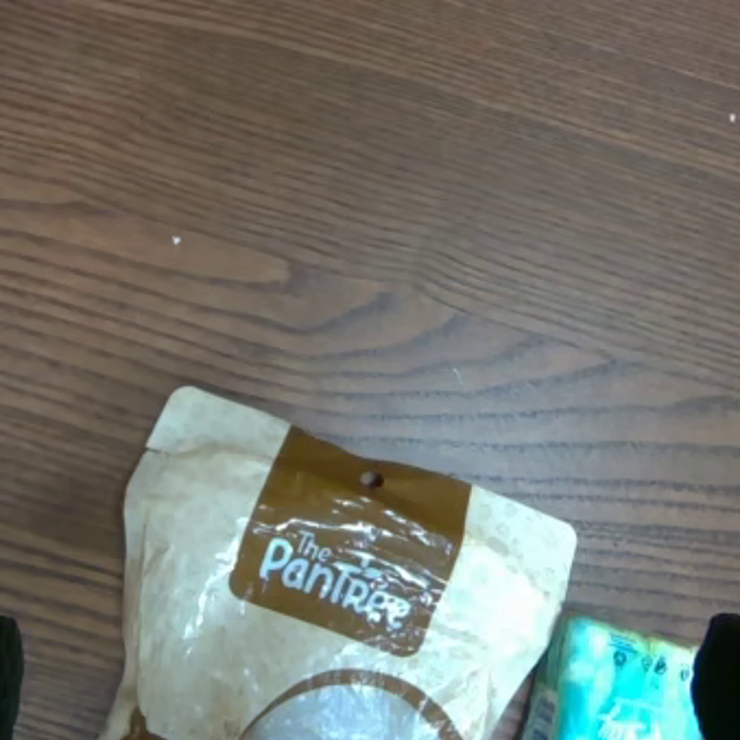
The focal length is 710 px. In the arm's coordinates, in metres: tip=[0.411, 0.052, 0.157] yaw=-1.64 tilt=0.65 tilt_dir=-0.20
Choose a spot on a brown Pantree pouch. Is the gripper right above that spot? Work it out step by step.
Brown Pantree pouch: pixel (345, 586)
Going straight down, the gripper lands at: (304, 576)
Offset right in the image ≈ 0.014 m
Offset up in the image ≈ -0.003 m
Image right, in the arm's axes = (cos(yaw), sin(yaw)) = (cos(-1.64), sin(-1.64)) = (-0.069, -0.998)
Image up, in the arm's axes = (-sin(yaw), cos(yaw)) = (0.998, -0.069)
Move = offset right × image right + offset up × image up = 0.014 × (-0.069, -0.998) + (-0.003) × (0.998, -0.069) = (-0.004, -0.014) m
Target = tip + move = (0.411, 0.052) + (-0.004, -0.014) = (0.407, 0.038) m
Distance to move = √((-0.004)² + (-0.014)²) = 0.015 m
Lined up (within 0.02 m)? 0.015 < 0.02, so yes
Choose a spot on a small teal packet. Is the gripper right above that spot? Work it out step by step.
Small teal packet: pixel (614, 734)
Going straight down, the gripper lands at: (304, 576)
Offset right in the image ≈ 0.103 m
Offset up in the image ≈ -0.050 m
Image right, in the arm's axes = (cos(yaw), sin(yaw)) = (cos(-1.64), sin(-1.64)) = (-0.069, -0.998)
Image up, in the arm's axes = (-sin(yaw), cos(yaw)) = (0.998, -0.069)
Move = offset right × image right + offset up × image up = 0.103 × (-0.069, -0.998) + (-0.050) × (0.998, -0.069) = (-0.057, -0.099) m
Target = tip + move = (0.411, 0.052) + (-0.057, -0.099) = (0.354, -0.047) m
Distance to move = √((-0.057)² + (-0.099)²) = 0.114 m
Lined up (within 0.02 m)? 0.114 ≥ 0.02, so no
